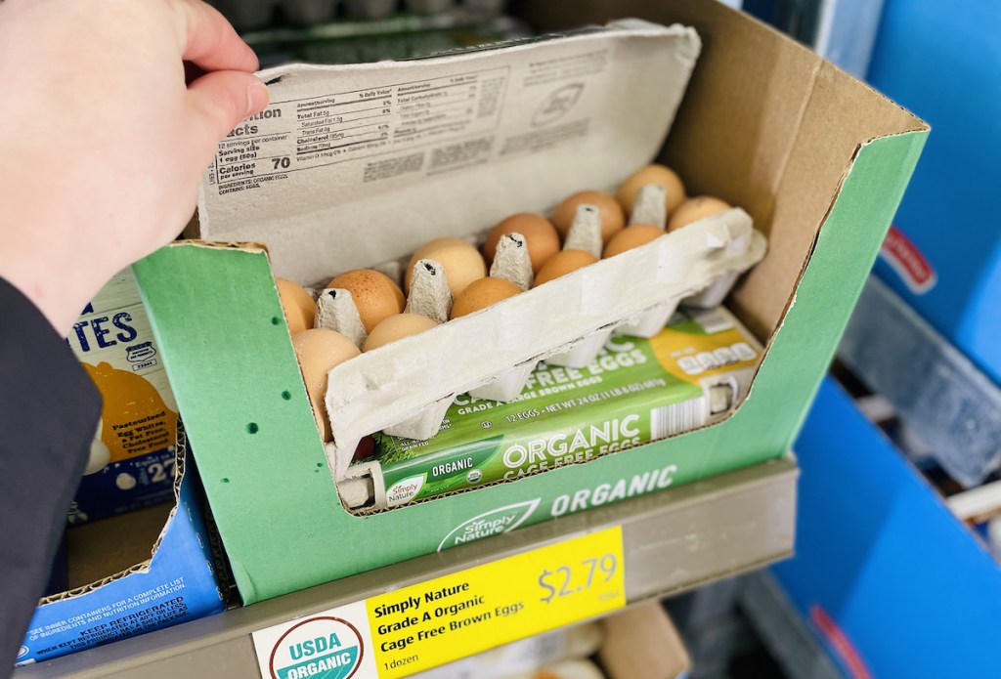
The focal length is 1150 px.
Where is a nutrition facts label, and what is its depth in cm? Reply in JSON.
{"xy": [362, 130], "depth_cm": 58.7}
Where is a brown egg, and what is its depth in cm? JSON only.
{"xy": [319, 365], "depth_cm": 52.1}
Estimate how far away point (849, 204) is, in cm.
54.4
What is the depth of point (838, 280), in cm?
57.7
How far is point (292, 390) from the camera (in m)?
0.49
